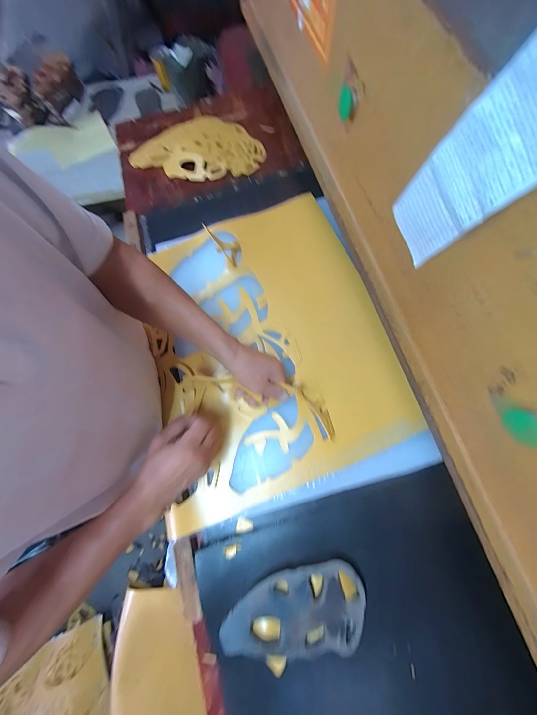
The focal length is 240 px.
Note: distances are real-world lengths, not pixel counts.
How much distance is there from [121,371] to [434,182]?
452mm

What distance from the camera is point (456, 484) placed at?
37.9 centimetres

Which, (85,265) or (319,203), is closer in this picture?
(85,265)

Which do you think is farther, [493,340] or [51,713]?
[51,713]

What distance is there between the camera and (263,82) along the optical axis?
2.415 ft

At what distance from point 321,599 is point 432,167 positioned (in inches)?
24.09

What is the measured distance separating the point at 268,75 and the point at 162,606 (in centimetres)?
187.9

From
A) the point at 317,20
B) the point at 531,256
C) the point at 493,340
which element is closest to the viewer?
the point at 531,256

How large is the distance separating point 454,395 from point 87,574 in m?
0.525

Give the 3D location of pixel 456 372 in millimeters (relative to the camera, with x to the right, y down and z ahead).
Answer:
(267, 22, 347)

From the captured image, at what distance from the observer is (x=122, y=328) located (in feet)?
1.232

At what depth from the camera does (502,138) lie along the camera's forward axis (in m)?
0.209

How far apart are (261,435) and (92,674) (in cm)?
140.9

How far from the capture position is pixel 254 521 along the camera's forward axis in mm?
436

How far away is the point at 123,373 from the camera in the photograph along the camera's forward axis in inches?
13.59

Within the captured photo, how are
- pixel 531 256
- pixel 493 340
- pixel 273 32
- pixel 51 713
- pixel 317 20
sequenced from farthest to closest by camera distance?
pixel 51 713, pixel 273 32, pixel 317 20, pixel 493 340, pixel 531 256

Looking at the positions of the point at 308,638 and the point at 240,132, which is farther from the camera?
the point at 240,132

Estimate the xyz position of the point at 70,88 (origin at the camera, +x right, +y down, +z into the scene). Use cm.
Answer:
(-76.1, -103.9, 94.4)

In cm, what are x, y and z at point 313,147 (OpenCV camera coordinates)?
(9.8, -46.0, 53.7)

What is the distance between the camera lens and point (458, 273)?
291mm

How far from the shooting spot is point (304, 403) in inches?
17.16

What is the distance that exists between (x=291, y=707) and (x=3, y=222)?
0.730 metres

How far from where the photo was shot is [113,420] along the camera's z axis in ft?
1.001
